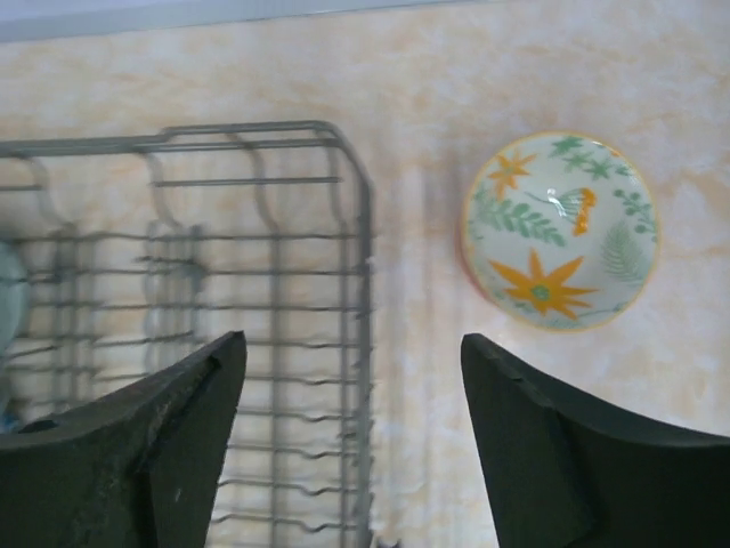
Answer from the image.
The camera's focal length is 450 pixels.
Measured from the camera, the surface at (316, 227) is 368 millimetres away.
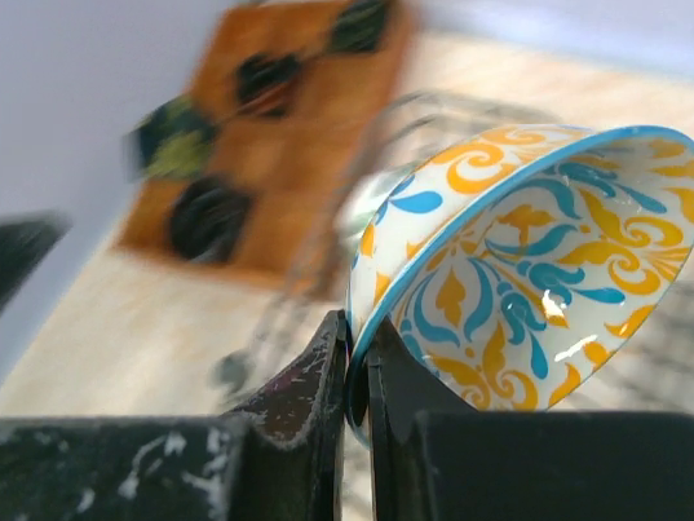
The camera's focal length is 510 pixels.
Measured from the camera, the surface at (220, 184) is 503 millimetres away.
